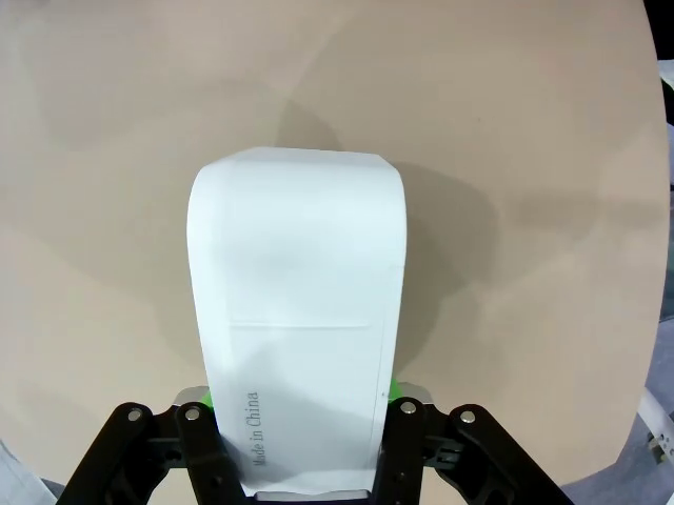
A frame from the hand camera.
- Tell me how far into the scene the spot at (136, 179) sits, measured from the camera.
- Approximately 160 mm.
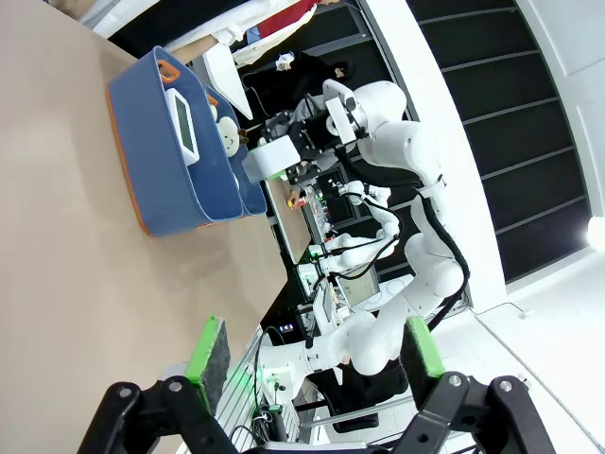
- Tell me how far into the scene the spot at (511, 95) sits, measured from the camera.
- Approximately 3818 mm.
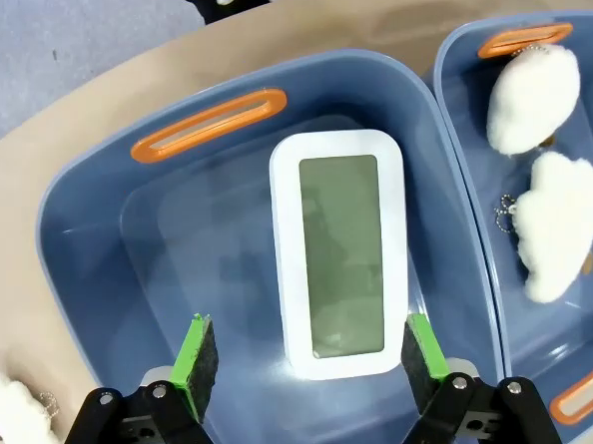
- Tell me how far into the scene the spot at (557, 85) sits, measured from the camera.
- Approximately 164 mm.
